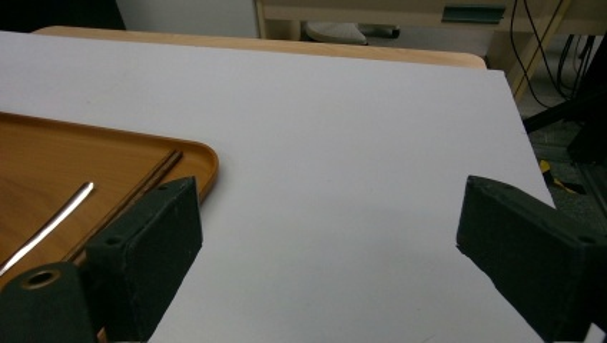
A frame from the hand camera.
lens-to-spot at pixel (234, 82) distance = 0.36 m
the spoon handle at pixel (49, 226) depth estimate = 0.21 m
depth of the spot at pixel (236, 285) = 0.18 m
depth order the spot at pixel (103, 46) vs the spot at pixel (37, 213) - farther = The spot at pixel (103, 46)
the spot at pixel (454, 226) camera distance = 0.20 m
